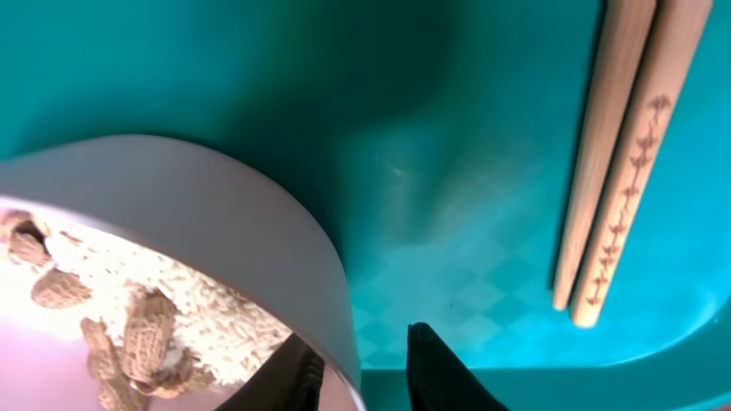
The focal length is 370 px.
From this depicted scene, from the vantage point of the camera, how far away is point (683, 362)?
0.406ft

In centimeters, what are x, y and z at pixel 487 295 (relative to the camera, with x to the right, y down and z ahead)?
(3.9, 2.9, 11.9)

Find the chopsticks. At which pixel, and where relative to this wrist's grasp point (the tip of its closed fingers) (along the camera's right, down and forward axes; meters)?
(617, 171), offset (0.059, -0.042, -0.010)

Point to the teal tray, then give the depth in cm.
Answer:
[230, 69], 8.5 cm

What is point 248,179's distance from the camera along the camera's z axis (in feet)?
0.29

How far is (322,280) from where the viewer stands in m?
0.08

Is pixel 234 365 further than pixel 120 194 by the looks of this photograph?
Yes

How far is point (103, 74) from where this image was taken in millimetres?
89

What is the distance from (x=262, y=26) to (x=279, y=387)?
7.1 centimetres

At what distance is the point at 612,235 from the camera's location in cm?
9.5

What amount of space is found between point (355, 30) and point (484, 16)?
0.03 meters

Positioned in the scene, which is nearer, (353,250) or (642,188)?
(642,188)

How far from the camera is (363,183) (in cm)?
9.8

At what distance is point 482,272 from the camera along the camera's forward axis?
4.45 inches

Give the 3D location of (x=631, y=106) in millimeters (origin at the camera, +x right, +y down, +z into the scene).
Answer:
(56, -21, 78)

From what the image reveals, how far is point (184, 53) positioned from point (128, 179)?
0.03 m

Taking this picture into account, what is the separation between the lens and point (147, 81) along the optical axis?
3.48 inches

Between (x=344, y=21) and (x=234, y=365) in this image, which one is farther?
(x=234, y=365)

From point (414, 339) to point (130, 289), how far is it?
80 millimetres
